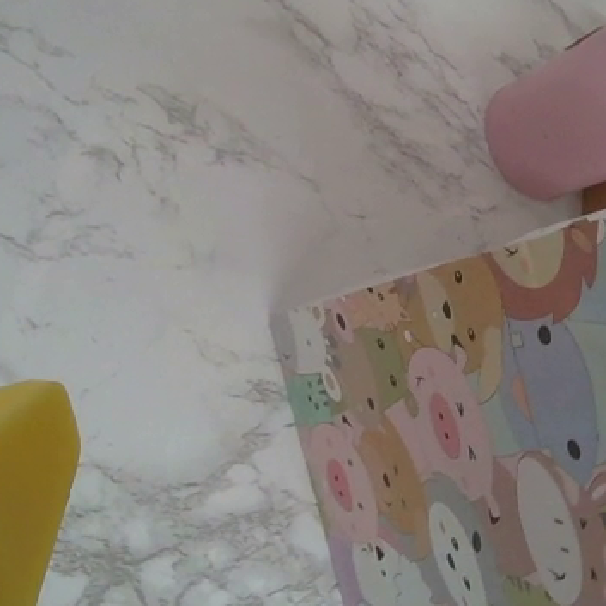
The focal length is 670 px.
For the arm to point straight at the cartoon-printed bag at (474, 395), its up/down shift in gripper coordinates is 11.5cm down.
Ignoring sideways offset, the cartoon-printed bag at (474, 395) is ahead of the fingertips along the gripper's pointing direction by 12.3cm.
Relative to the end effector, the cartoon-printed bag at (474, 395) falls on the right.
